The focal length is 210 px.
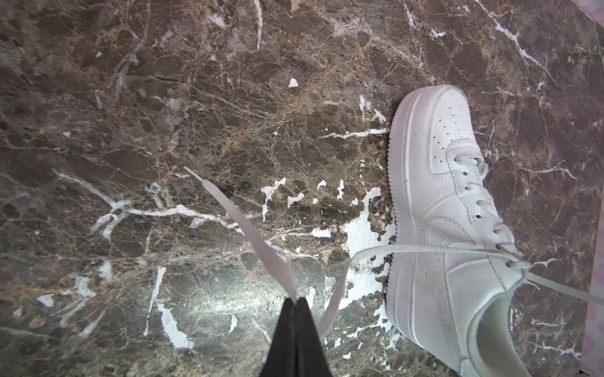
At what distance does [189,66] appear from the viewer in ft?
0.589

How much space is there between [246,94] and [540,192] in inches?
20.79

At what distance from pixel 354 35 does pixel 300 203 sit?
186 millimetres

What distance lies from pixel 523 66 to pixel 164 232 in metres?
0.559

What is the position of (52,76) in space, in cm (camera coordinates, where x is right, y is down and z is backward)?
(-18.2, -7.7, -14.6)

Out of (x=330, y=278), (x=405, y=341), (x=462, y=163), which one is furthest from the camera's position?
(x=405, y=341)

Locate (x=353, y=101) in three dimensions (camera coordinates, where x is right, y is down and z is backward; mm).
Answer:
(57, -92, -244)

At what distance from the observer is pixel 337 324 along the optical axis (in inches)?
9.82

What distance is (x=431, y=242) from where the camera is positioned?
22.3 cm

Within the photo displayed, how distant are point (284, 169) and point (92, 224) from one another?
0.162m

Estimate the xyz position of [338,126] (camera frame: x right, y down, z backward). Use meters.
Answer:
(0.040, -0.065, -0.238)

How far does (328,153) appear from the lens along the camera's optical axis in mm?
235

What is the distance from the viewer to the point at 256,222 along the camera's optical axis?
208mm

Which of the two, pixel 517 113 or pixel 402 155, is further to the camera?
pixel 517 113

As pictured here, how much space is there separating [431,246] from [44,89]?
0.349 metres

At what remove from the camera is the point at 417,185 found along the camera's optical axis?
0.765 ft

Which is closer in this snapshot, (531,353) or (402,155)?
(402,155)

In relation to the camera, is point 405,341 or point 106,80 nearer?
point 106,80

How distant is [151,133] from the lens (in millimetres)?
171

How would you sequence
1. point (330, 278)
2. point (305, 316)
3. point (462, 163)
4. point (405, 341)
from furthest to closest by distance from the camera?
point (405, 341)
point (330, 278)
point (462, 163)
point (305, 316)

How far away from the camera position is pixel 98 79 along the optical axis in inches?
6.17

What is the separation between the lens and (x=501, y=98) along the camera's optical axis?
34.5 cm
